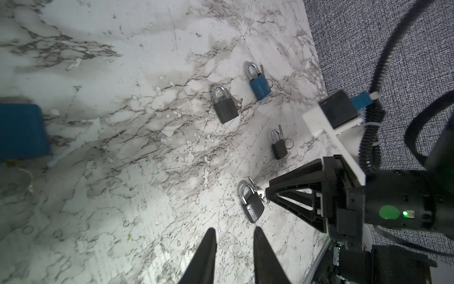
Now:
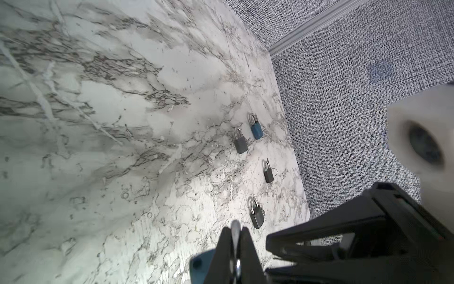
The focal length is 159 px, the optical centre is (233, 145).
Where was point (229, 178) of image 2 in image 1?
[202, 160]
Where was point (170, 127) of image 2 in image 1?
[73, 95]
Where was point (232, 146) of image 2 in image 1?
[210, 114]
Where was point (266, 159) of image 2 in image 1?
[277, 127]
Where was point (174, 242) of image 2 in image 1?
[83, 261]
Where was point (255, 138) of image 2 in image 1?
[258, 99]
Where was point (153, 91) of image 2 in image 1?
[32, 38]
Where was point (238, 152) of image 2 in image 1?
[221, 121]
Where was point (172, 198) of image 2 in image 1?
[78, 201]
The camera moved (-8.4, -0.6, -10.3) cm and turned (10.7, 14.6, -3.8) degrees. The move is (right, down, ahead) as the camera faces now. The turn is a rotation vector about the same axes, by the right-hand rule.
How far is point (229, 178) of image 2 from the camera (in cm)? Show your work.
In image 1: (202, 160)
Lens distortion: small
With the camera's turn undone = (202, 160) rotated by (-10.7, -14.6, 3.8) degrees = (152, 190)
Disparity in x = 152 - 229 = -77 px
Pixels from centre = 152 - 233 = -81 px
Depth = (focal length * move right - pixels from centre * move ahead) / disparity = (159 * (-8.4) - (-81) * (-10.3)) / (-77) = (-1335.6 - 834.3) / (-77) = -2169.9 / (-77) = 28.2 cm
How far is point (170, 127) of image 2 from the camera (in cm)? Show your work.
In image 1: (73, 95)
Lens distortion: small
With the camera's turn undone = (73, 95) rotated by (-10.7, -14.6, 3.8) degrees = (-20, 99)
Disparity in x = -20 - 170 = -190 px
Pixels from centre = -20 - 233 = -253 px
Depth = (focal length * move right - pixels from centre * move ahead) / disparity = (159 * (-8.4) - (-253) * (-10.3)) / (-190) = (-1335.6 - 2605.9) / (-190) = -3941.5 / (-190) = 20.7 cm
